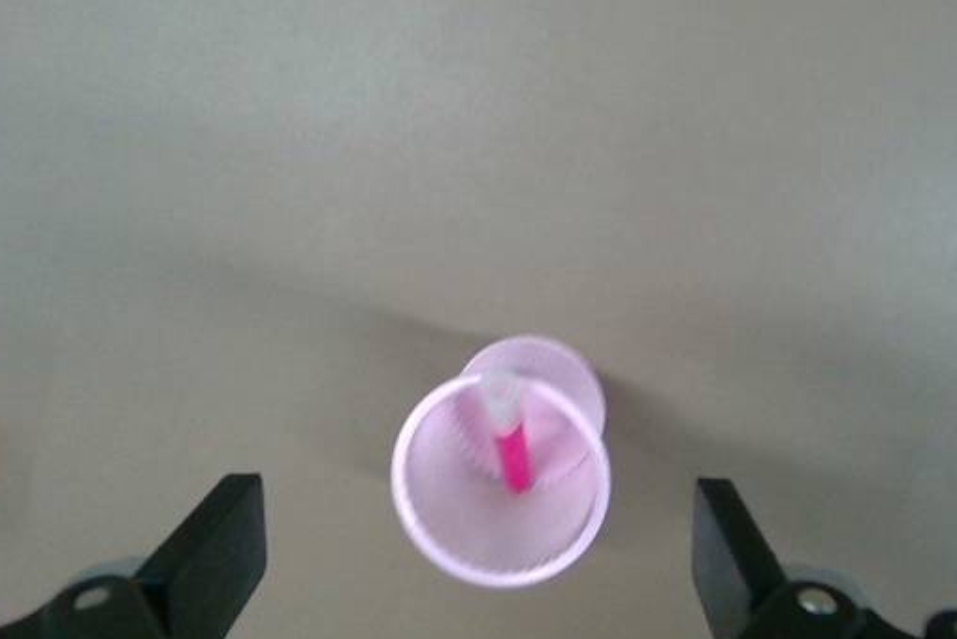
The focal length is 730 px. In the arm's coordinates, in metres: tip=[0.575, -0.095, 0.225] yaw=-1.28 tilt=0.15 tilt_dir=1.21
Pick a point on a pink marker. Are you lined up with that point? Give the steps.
Pink marker: at (502, 389)
Going straight down, the gripper lands at: (551, 375)
Gap right in the picture ≈ -0.015 m
Gap up in the picture ≈ 0.006 m
Picture right, in the arm's axes = (cos(yaw), sin(yaw)) = (cos(-1.28), sin(-1.28)) = (0.287, -0.958)
Picture up, in the arm's axes = (-sin(yaw), cos(yaw)) = (0.958, 0.287)
Move = gap right · picture right + gap up · picture up = -0.015 · (0.287, -0.958) + 0.006 · (0.958, 0.287) = (0.001, 0.016) m
New position = tip + move = (0.575, -0.095) + (0.001, 0.016) = (0.576, -0.079) m
Distance to move = √(0.001² + 0.016²) = 0.016 m
Lined up (within 0.02 m)? 0.016 < 0.02, so yes
